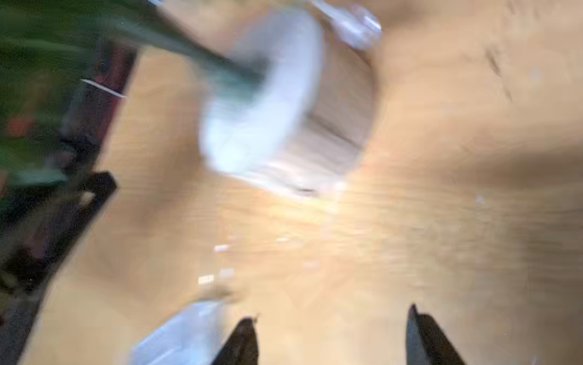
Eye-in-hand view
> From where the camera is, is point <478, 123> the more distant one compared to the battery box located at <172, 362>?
nope
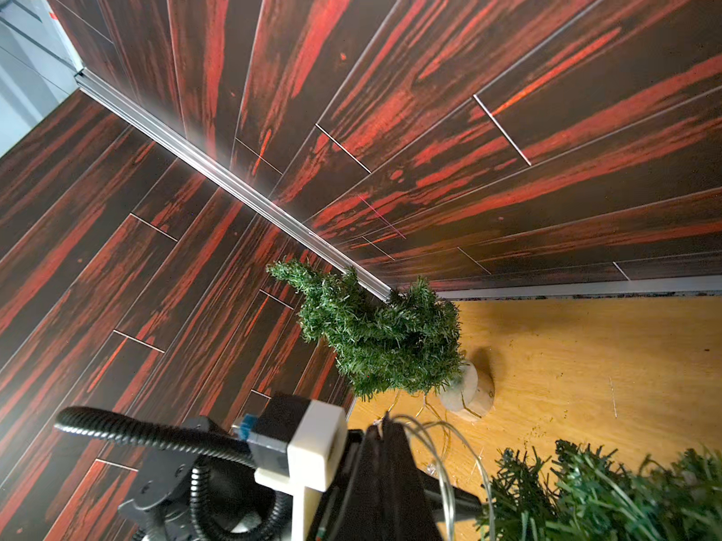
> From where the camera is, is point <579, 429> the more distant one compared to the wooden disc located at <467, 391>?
nope
